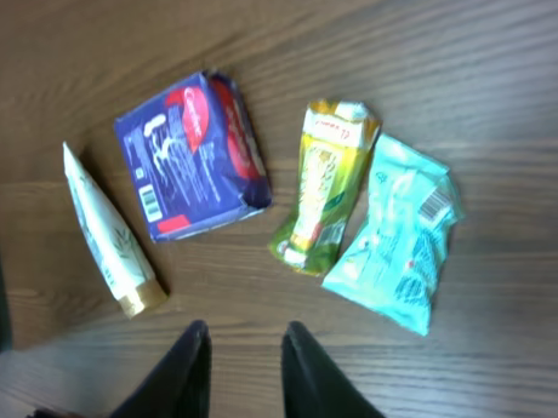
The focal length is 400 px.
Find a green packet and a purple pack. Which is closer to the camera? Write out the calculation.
Green packet: pixel (383, 276), depth ≈ 30.4 cm
Purple pack: pixel (187, 139), depth ≈ 33.8 cm
Compare the depths: 30.4 < 33.8
Answer: green packet
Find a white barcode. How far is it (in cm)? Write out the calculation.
Pixel: (148, 200)
Opposite edges: (144, 186), (155, 219)
Apparent size = sqrt((155 - 144)^2 + (219 - 186)^2) = 35 px
True size ≈ 3.4 cm
Depth = focal length * true size / apparent size = 400 * 3.4 / 35 = 38.9 cm
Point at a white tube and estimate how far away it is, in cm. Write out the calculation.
Pixel: (117, 252)
Opposite edges: (64, 156), (146, 308)
Apparent size = sqrt((146 - 64)^2 + (308 - 156)^2) = 173 px
True size ≈ 19.9 cm
Depth = focal length * true size / apparent size = 400 * 19.9 / 173 = 46.0 cm
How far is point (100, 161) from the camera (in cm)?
48.4
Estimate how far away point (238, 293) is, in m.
0.406
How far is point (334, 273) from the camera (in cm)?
32.4
